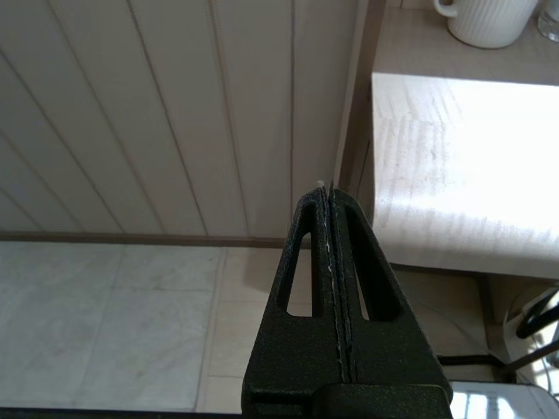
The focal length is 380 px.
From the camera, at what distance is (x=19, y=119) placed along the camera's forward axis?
0.702 meters

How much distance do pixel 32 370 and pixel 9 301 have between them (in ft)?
0.672

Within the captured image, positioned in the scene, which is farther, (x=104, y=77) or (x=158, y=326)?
(x=158, y=326)

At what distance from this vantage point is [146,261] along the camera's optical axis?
965mm

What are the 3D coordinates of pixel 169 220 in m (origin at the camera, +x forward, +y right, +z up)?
(0.921, -0.265, -0.026)

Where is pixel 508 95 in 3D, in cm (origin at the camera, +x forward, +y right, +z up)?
(36.7, 22.9, 11.4)

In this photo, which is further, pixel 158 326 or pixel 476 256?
pixel 158 326

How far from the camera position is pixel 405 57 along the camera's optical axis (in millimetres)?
403

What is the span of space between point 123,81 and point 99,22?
0.094 metres

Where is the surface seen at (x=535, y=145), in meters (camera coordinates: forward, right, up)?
(0.327, 0.230, 0.057)

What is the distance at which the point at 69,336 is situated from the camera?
34.50 inches

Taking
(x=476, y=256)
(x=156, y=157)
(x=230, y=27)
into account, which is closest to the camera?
(x=476, y=256)

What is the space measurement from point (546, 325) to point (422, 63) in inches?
23.78

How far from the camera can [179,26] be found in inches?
21.19

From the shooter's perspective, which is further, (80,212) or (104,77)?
(80,212)

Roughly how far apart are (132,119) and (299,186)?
34.0 cm

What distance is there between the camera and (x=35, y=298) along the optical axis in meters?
0.941

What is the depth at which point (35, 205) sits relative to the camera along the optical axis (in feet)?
3.021

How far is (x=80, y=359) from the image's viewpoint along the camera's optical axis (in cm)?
84.3

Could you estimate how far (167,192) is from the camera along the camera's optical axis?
836 millimetres

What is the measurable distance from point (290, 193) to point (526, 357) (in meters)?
0.567

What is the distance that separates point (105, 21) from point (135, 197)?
405mm

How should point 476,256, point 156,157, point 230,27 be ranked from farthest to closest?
point 156,157
point 230,27
point 476,256
